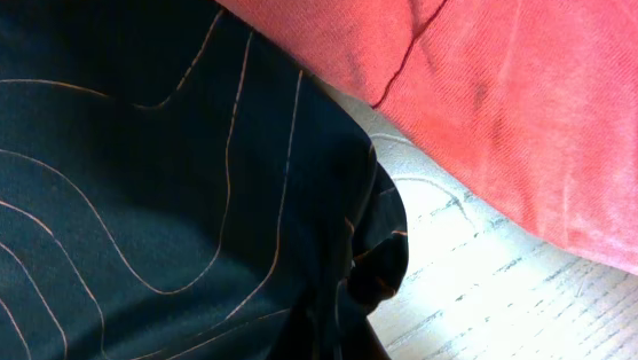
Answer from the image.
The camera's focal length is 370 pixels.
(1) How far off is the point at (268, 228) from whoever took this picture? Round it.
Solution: It's 12 cm away.
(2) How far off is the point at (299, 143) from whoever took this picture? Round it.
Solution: It's 11 cm away.
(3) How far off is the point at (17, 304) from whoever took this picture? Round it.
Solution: It's 12 cm away.
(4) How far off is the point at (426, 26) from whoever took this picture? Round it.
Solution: It's 8 cm away.
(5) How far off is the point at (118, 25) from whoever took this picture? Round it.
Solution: It's 9 cm away.
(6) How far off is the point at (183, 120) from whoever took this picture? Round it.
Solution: It's 10 cm away.
